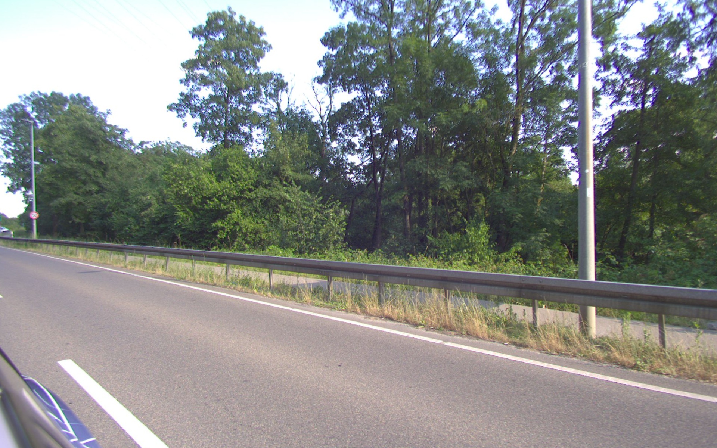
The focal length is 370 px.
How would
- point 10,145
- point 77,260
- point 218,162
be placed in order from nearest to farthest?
point 77,260, point 218,162, point 10,145

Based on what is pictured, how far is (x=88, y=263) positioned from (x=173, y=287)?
10.5 meters

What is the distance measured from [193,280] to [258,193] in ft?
27.4

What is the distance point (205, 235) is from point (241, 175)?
439cm

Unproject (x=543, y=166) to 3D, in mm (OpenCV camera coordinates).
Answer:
(8849, -2543, 17326)

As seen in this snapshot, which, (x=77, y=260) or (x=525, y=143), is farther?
(x=77, y=260)

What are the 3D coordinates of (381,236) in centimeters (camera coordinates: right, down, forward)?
(240, 113, 3104)

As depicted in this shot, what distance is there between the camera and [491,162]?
20.2 m

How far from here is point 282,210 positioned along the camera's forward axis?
1889cm

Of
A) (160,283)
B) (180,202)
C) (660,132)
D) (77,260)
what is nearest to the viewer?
(160,283)

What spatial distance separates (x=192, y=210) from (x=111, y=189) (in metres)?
18.8

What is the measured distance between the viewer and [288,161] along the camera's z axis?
18475 mm

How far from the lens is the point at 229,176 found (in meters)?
20.0

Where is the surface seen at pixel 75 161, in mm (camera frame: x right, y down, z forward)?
(-25340, -5461, 33981)

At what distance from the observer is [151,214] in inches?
945

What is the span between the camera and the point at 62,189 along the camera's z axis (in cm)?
4138

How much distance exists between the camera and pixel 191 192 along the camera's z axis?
63.1ft

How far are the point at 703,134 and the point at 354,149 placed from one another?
17.9 meters

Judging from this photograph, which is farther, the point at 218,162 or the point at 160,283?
the point at 218,162

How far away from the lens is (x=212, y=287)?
31.1ft

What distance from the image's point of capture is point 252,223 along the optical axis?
1797cm

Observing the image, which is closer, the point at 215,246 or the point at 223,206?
the point at 223,206

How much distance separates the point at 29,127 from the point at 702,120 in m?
76.1
